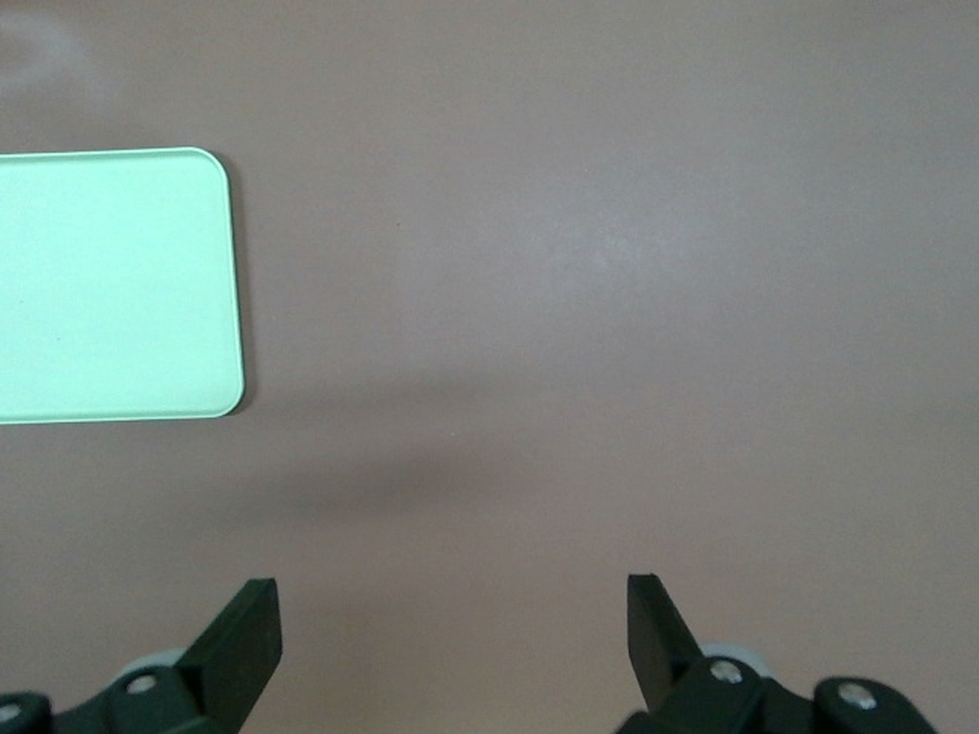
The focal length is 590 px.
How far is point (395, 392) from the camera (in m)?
0.598
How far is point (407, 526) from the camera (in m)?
0.612
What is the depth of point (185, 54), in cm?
56.8
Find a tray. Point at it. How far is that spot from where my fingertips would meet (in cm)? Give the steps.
Where the fingertips would meet: at (454, 584), depth: about 16.4 cm
Tray: at (120, 298), depth: about 59.0 cm
Forward = object depth - fingertip depth = 59.0 - 16.4 = 42.6 cm
Right of the fingertips: about -36.4 cm
Down from the fingertips: about -13.1 cm
Total distance = sqrt(forward^2 + right^2 + down^2) = sqrt(42.6^2 + (-36.4)^2 + (-13.1)^2) = 57.5 cm
